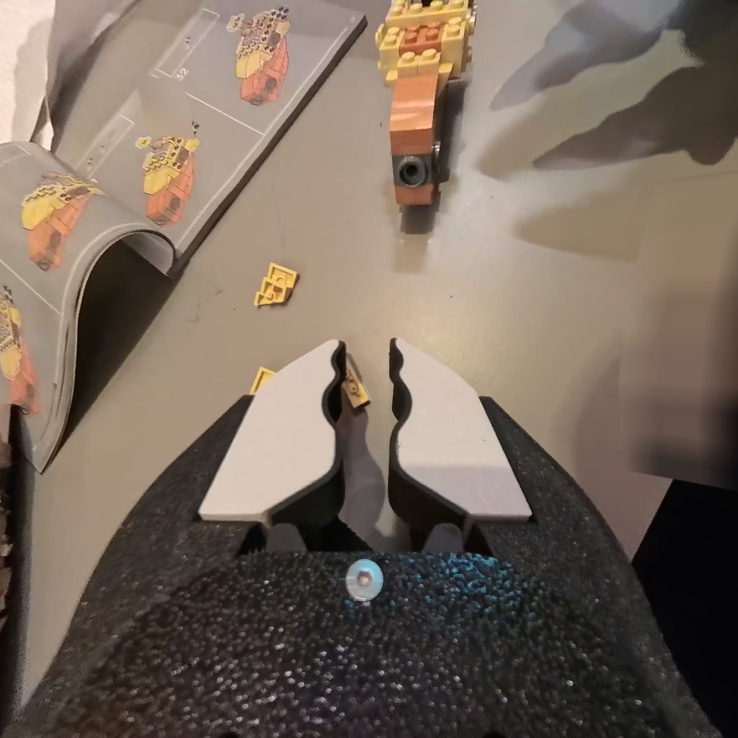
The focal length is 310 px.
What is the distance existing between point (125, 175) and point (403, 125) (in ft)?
0.639

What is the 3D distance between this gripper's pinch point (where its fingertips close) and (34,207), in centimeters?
18.9

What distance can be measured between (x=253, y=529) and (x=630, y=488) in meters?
0.136

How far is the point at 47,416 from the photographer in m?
0.176

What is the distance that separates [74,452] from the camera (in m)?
0.176

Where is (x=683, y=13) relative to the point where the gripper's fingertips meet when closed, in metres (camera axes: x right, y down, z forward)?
(0.151, -0.159, 0.005)

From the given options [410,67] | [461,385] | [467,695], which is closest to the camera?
[467,695]

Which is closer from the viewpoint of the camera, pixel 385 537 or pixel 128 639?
pixel 128 639

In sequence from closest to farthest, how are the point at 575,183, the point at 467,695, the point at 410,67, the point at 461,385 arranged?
the point at 467,695
the point at 461,385
the point at 410,67
the point at 575,183

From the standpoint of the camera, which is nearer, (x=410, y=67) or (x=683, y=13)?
(x=410, y=67)

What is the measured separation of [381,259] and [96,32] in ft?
1.023

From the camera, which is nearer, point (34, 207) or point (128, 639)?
point (128, 639)

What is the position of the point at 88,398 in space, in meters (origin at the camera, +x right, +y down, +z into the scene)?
(-0.164, 0.017, 0.181)

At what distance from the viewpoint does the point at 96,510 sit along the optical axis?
166 millimetres

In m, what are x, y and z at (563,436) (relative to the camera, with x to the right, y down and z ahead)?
(0.080, 0.028, 0.127)

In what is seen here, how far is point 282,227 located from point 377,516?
159 mm

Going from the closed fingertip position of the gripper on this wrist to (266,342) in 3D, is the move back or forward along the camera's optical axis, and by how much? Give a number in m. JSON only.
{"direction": "forward", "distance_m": 0.021}

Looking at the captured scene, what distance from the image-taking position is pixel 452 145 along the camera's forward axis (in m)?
0.162

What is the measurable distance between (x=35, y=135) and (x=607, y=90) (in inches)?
14.68

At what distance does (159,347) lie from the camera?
177 mm

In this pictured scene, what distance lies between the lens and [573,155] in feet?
0.482

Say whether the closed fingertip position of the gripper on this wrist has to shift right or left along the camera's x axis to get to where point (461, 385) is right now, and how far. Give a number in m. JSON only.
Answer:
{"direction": "right", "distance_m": 0.030}

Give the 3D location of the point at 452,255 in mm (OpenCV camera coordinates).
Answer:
(41, -56, 151)

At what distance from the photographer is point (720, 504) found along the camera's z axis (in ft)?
0.372

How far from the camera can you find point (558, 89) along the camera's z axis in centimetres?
15.5

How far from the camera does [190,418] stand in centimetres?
16.5
